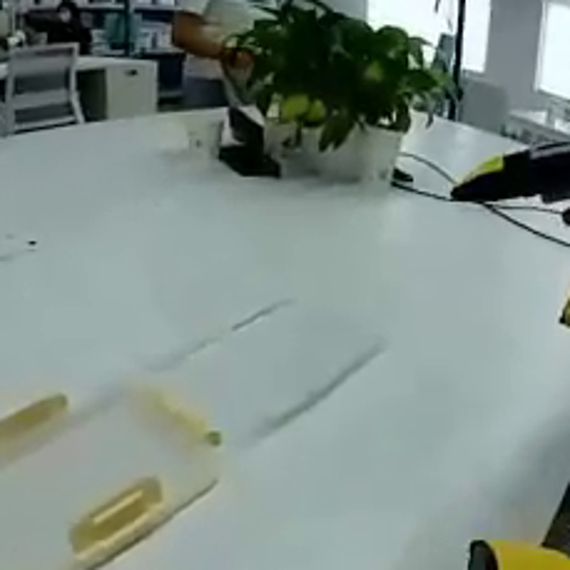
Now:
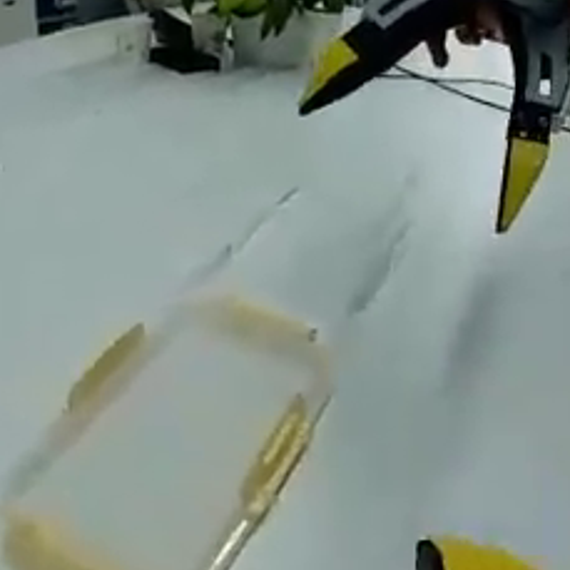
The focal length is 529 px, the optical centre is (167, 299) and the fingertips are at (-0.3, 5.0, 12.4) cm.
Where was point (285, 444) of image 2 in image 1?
[123, 514]
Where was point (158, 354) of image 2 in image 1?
[80, 425]
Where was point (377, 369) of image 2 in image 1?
[266, 480]
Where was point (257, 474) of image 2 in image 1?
[86, 529]
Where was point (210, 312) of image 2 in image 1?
[141, 400]
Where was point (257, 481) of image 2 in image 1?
[88, 536]
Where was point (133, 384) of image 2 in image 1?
[51, 443]
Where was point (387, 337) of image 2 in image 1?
[288, 455]
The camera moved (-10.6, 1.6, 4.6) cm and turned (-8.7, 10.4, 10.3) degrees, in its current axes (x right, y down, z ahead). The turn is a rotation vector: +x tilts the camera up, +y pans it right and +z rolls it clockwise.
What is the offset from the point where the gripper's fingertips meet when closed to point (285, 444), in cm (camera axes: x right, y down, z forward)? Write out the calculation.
In image 1: (123, 514)
Lens distortion: large, but it has little effect on this depth
Corrected for the turn = (123, 514) rotated by (8.7, -10.4, -10.3) degrees = (61, 442)
Parallax in x = 61 - 285 = -224 px
Pixels from centre = 61 - 167 = -106 px
Depth = (focal length * move right - pixels from centre * move ahead) / parallax = (529 * (-10.6) - (-106) * 4.6) / (-224) = (-5607.4 - (-487.6)) / (-224) = -5119.8 / (-224) = 22.9 cm
Right of the camera ≈ 5.3 cm
Down from the camera ≈ 6.6 cm
From the fingertips = (right, down, depth) - fingertips = (5.3, 6.6, 22.9) - (-0.3, 5.0, 12.4) = (5.6, 1.6, 10.5) cm
Is that point where the fingertips would close? no
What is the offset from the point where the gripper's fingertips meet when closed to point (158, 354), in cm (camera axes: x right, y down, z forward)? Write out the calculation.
In image 1: (80, 425)
Lens distortion: small
Corrected for the turn = (80, 425) rotated by (8.7, -10.4, -10.3) degrees = (-1, 369)
Parallax in x = -1 - 158 = -159 px
Pixels from centre = -1 - 167 = -168 px
Depth = (focal length * move right - pixels from centre * move ahead) / parallax = (529 * (-10.6) - (-168) * 4.6) / (-159) = (-5607.4 - (-772.8)) / (-159) = -4834.6 / (-159) = 30.4 cm
Right of the camera = (x - centre x) * depth / focal length = (158 - 167) * 30.4 / 529 = -0.5 cm
Down from the camera = (y - centre y) * depth / focal length = (354 - 299) * 30.4 / 529 = 3.2 cm
From the fingertips = (right, down, depth) - fingertips = (-0.5, 3.2, 30.4) - (-0.3, 5.0, 12.4) = (-0.2, -1.8, 18.0) cm
Is that point where the fingertips would close? no
